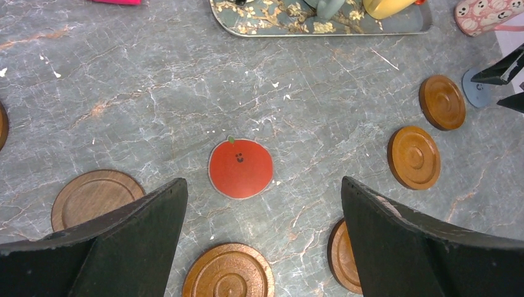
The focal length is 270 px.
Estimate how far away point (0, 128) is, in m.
0.264
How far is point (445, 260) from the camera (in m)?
0.062
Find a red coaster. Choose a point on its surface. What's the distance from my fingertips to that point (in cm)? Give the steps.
Where the fingertips would meet: at (262, 182), depth ≈ 14.9 cm
Red coaster: at (240, 169), depth ≈ 35.0 cm
Ahead = object depth - fingertip depth = 35.0 - 14.9 = 20.1 cm
Right of the fingertips ≈ -3.2 cm
Down from the fingertips ≈ 0.7 cm
Total distance = √(ahead² + right² + down²) = √(20.1² + (-3.2)² + 0.7²) = 20.4 cm
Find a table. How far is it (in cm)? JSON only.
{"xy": [154, 93], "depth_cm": 33.2}
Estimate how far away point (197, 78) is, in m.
0.355
